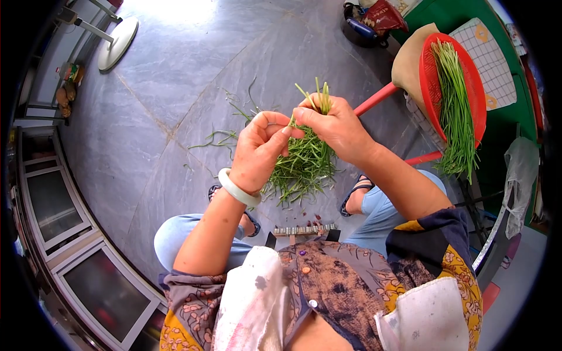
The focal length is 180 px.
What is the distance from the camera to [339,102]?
0.226 m

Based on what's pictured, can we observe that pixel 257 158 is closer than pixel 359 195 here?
Yes

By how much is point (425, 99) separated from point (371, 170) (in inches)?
11.09

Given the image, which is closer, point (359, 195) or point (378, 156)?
point (378, 156)

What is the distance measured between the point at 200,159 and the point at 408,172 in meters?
0.714

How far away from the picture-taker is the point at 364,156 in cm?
22.8

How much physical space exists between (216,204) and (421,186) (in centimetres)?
30.9

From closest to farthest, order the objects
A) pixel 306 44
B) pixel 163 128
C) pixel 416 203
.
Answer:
1. pixel 416 203
2. pixel 306 44
3. pixel 163 128

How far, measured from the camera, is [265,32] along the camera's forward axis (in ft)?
2.027

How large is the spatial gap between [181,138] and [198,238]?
0.593m

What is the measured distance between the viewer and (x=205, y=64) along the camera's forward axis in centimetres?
64.2

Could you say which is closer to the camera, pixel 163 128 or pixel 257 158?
pixel 257 158

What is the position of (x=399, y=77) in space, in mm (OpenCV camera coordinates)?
(325, -254, 354)

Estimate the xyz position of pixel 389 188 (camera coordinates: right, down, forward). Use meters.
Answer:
(0.166, 0.025, 0.234)

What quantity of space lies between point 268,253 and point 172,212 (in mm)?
712

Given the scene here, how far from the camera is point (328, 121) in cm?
22.5

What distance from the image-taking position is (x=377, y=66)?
624mm

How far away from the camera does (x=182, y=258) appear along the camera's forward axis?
9.04 inches

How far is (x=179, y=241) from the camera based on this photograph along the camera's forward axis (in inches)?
10.93

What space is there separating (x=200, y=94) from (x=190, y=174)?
13.53 inches

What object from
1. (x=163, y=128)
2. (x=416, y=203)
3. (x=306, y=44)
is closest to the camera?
(x=416, y=203)

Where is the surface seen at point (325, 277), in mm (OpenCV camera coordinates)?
(64, 147, 211)

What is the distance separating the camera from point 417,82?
316 millimetres
